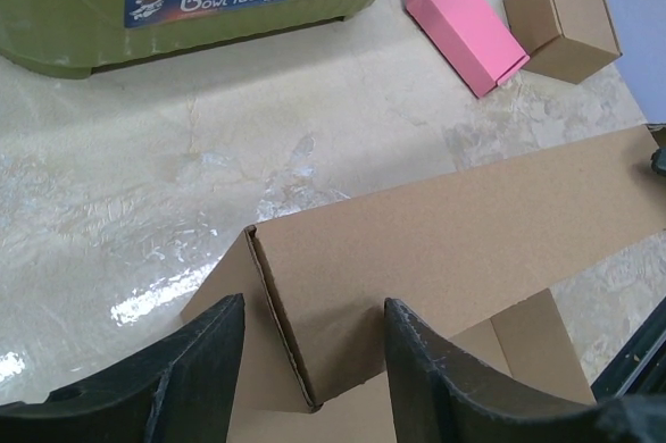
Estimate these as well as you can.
[request] If the camera image were accidentally flipped horizontally twice, which side of the gripper would the pink block at 449,7 be on, right or left?
[reply] right
[request] Is the cardboard at 461,244 farther from the right or left edge of the photo?
[reply] left
[request] Scanning the photo from its right edge to its left, does the centre come after or before the green tub at 65,17?
[reply] before
[request] Assuming grippers parked at each side edge of the image and the closer one picks things up, will the right gripper pick up the green tub at 65,17?
[reply] no
[request] Which half of the photo would you search to find the part of the cardboard at 461,244, left or right?
[reply] right
